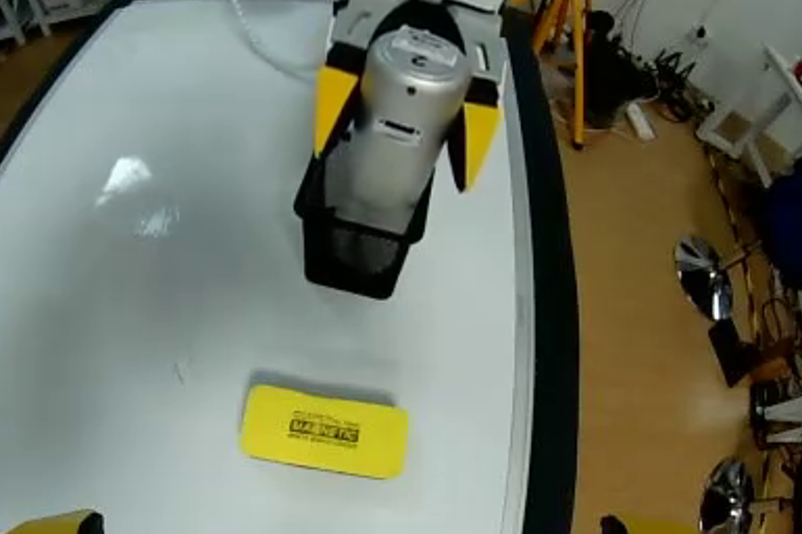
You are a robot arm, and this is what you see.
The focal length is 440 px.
[request] Give your best guess for how wide the yellow eraser is. Say it as you would aloud.
[reply] Forty-seven millimetres.
